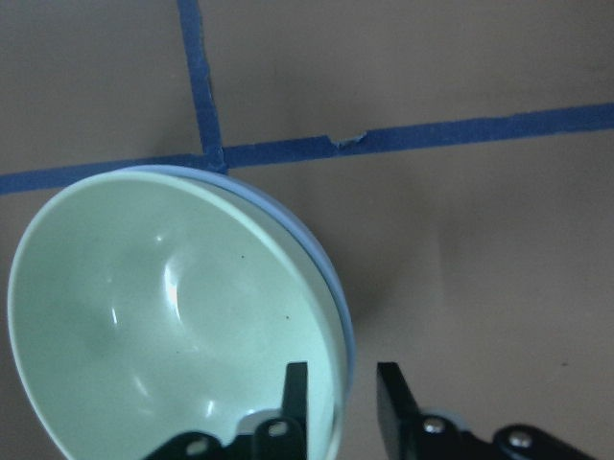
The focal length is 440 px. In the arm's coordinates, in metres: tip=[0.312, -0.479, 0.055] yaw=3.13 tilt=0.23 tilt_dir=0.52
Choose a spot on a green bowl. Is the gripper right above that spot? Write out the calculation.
Green bowl: at (165, 301)
Spot straight below the gripper: (342, 393)
Error right in the picture ≈ -0.087 m
Error up in the picture ≈ 0.017 m
Picture right, in the arm's axes = (cos(yaw), sin(yaw)) = (cos(3.13), sin(3.13)) = (-1.000, 0.012)
Picture up, in the arm's axes = (-sin(yaw), cos(yaw)) = (-0.012, -1.000)
Move = error right × picture right + error up × picture up = -0.087 × (-1.000, 0.012) + 0.017 × (-0.012, -1.000) = (0.087, -0.018) m
New position = tip + move = (0.312, -0.479) + (0.087, -0.018) = (0.399, -0.497) m
Distance to move = √(0.087² + (-0.018)²) = 0.089 m
Lined up (within 0.02 m)? 0.089 ≥ 0.02, so no
